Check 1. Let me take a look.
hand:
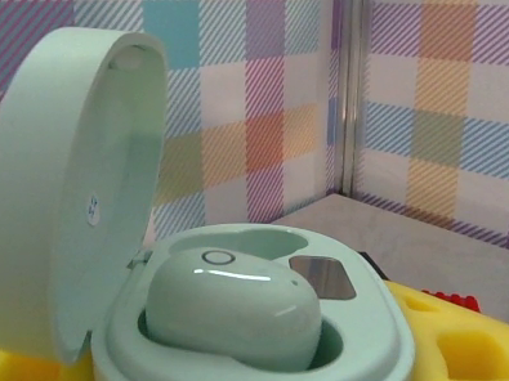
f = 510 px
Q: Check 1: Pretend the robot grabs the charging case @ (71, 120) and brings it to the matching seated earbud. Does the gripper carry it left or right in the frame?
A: right
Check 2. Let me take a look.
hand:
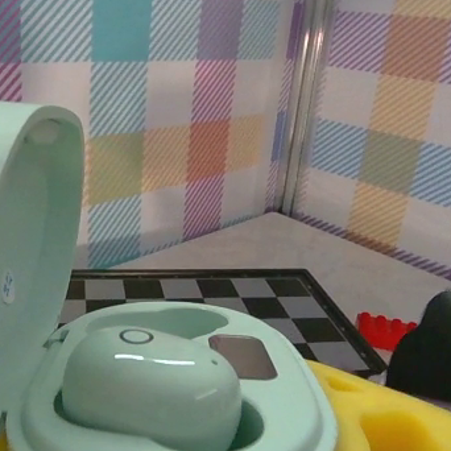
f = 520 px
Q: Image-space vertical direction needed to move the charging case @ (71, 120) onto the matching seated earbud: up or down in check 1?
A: down
